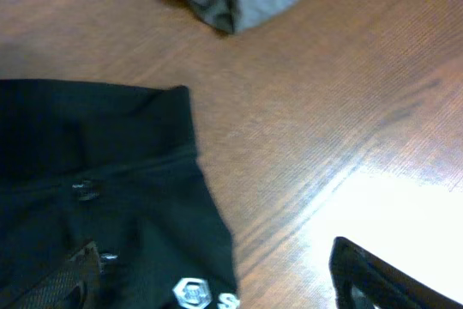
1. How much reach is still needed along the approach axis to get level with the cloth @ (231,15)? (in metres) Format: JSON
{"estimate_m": 0.190}
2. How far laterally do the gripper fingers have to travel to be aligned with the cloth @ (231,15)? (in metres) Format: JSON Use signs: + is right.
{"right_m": 0.013}
